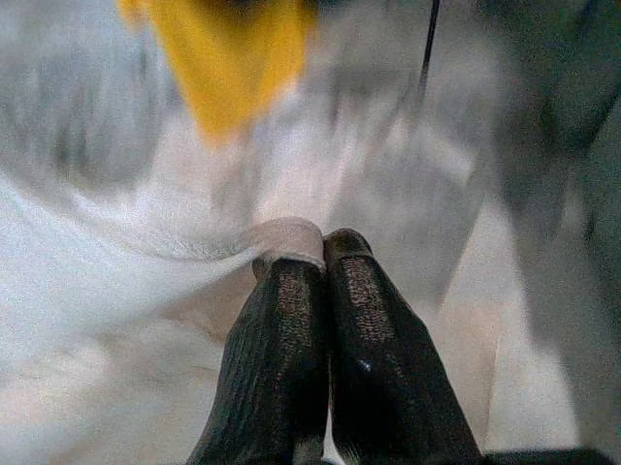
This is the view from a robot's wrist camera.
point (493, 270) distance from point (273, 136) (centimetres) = 63.0
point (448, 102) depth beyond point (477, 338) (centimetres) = 35.1
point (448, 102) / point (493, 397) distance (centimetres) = 76.5
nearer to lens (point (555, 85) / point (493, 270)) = point (493, 270)
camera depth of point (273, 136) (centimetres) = 104.3
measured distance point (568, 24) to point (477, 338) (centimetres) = 78.7
